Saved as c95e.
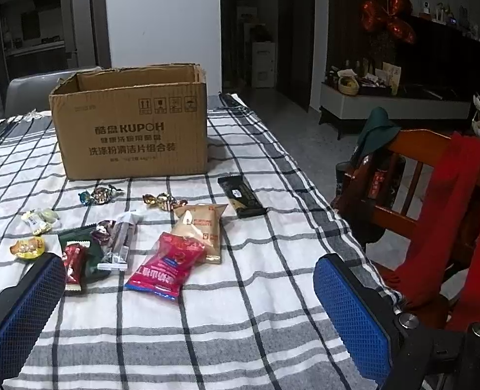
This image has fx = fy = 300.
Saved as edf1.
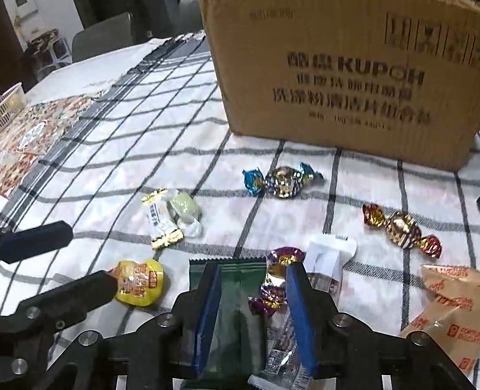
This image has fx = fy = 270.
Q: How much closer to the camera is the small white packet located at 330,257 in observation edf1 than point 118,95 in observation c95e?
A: 21.9 centimeters
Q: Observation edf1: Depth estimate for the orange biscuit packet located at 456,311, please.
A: 9.5 centimeters
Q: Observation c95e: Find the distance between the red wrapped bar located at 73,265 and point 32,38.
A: 409.9 centimeters
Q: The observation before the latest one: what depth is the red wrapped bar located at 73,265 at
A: 26.7 centimeters
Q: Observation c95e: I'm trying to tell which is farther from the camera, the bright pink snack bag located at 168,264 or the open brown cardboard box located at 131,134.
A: the open brown cardboard box
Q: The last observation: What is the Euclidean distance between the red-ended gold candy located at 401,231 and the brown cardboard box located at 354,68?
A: 11.9 centimeters
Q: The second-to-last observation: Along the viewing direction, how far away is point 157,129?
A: 41.9 centimeters
